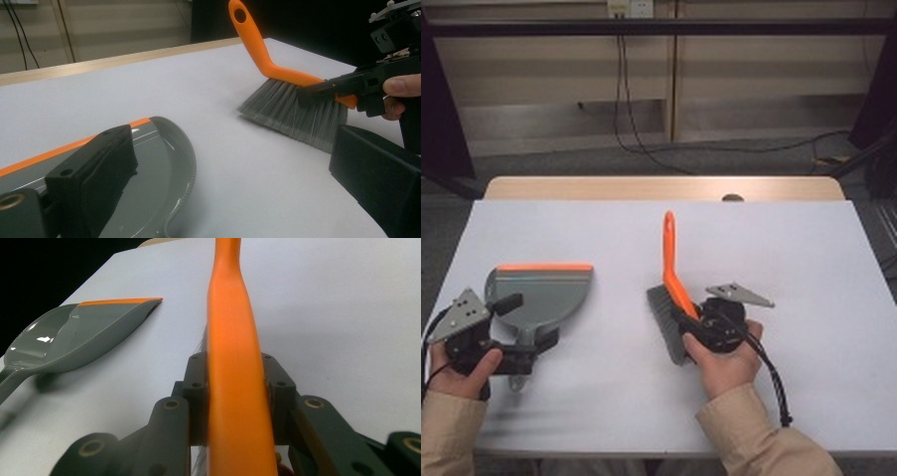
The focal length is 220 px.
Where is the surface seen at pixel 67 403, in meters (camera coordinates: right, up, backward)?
(-0.140, -0.046, -0.212)

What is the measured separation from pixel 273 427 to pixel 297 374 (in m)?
0.075

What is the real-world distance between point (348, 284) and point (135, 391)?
0.662 ft

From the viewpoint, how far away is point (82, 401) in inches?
8.08

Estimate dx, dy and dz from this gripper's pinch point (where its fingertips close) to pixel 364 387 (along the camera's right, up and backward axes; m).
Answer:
(0.080, -0.011, -0.010)

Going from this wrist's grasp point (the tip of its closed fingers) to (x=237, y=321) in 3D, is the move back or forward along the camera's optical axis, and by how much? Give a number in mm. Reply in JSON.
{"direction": "back", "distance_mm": 18}

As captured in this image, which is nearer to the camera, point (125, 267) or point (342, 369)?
point (342, 369)

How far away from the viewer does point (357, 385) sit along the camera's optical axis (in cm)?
12.5

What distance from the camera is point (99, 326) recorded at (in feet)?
0.937

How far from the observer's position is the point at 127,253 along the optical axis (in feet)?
1.522

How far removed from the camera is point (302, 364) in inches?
5.76

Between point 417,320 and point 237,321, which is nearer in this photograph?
point 237,321

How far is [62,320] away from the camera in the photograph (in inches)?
12.99

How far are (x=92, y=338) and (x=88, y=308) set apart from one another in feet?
0.472

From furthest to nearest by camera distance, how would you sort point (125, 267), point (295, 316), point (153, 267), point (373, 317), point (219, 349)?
point (125, 267), point (153, 267), point (295, 316), point (373, 317), point (219, 349)

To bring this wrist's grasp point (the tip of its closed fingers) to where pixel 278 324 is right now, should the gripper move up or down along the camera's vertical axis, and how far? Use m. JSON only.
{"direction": "up", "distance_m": 0.033}

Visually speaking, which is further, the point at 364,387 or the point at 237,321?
the point at 364,387

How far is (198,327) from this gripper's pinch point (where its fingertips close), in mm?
109

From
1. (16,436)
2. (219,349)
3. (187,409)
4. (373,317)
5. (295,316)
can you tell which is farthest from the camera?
(16,436)

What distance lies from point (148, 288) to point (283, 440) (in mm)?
293

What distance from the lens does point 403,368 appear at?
0.122 meters

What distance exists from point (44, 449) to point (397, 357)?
27.1 cm

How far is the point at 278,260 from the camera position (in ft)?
0.783

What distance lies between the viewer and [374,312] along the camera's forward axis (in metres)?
0.152

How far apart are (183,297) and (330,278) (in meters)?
0.156

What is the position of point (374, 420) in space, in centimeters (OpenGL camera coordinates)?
(8.5, -3.3, -11.1)

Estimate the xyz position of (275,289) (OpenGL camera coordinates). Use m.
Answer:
(0.063, 0.065, -0.208)
